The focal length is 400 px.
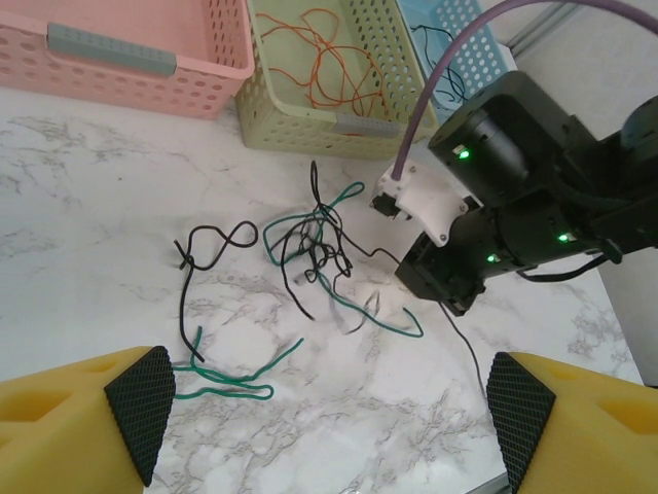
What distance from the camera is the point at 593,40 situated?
766mm

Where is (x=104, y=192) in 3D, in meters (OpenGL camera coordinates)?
(-0.179, 0.043, -0.319)

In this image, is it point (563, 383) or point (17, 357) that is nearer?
point (563, 383)

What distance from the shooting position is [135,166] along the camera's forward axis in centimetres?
34.0

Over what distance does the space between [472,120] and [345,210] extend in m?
0.221

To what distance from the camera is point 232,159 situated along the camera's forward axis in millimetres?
392

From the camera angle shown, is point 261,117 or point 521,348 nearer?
point 261,117

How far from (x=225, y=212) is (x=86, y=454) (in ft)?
1.034

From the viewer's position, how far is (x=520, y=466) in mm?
81

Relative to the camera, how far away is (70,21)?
351 mm

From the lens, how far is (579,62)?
788 millimetres

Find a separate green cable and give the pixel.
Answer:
(231, 384)

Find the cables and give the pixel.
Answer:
[314,248]

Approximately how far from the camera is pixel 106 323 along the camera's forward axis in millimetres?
289

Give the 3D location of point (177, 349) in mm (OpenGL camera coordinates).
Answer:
(-115, -79, -307)

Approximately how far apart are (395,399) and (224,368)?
6.84 inches

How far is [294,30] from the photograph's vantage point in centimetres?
49.7

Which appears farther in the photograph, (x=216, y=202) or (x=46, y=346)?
(x=216, y=202)

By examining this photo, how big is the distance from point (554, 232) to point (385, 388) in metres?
0.221
